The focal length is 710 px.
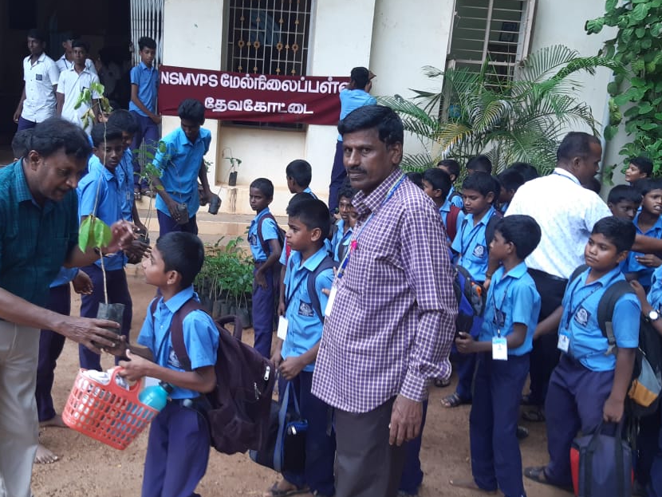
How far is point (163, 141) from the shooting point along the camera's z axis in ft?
18.7

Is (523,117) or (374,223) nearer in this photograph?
(374,223)

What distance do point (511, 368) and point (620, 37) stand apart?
6.15 metres

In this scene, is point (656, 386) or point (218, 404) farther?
point (656, 386)

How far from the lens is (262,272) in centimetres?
506

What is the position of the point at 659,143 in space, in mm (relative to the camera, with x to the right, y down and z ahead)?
(3699, -1178, 8238)

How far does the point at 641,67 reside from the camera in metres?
8.23

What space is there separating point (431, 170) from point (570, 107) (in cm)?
451

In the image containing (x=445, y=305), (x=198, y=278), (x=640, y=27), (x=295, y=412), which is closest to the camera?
(x=445, y=305)

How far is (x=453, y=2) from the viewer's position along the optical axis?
879cm

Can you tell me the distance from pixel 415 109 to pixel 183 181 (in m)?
3.55

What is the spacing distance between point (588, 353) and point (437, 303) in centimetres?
149

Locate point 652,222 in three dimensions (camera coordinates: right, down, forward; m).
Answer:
(2.34, -0.18, 5.30)

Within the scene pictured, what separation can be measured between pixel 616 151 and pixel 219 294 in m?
5.89

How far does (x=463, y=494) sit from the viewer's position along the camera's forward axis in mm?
3876

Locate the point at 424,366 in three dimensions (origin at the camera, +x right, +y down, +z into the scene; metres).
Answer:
(0.32, 0.40, 2.42)

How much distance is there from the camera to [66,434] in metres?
4.13

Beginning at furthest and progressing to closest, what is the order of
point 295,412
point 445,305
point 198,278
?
point 198,278
point 295,412
point 445,305

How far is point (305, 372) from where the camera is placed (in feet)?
11.7

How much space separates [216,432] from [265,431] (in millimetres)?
338

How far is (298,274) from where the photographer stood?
356 centimetres

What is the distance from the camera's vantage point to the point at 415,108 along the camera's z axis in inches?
333

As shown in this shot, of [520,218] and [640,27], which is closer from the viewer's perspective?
[520,218]
